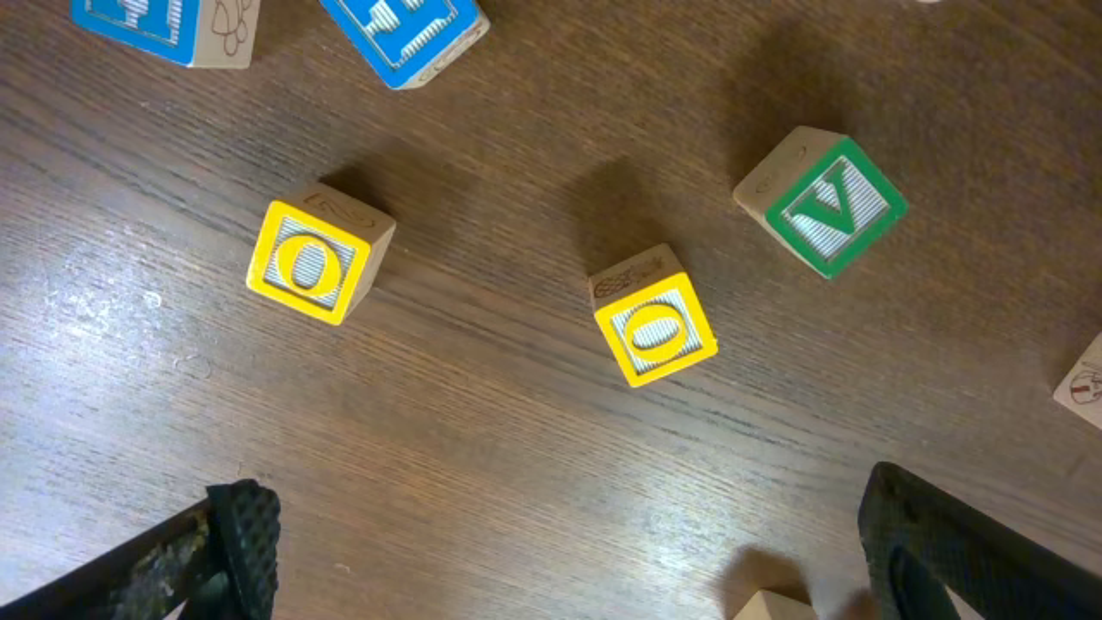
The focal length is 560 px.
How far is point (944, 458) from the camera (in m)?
0.225
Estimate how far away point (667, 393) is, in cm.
21.5
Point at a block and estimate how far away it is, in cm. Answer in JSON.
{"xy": [820, 197], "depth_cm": 15.4}
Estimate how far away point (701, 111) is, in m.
0.175
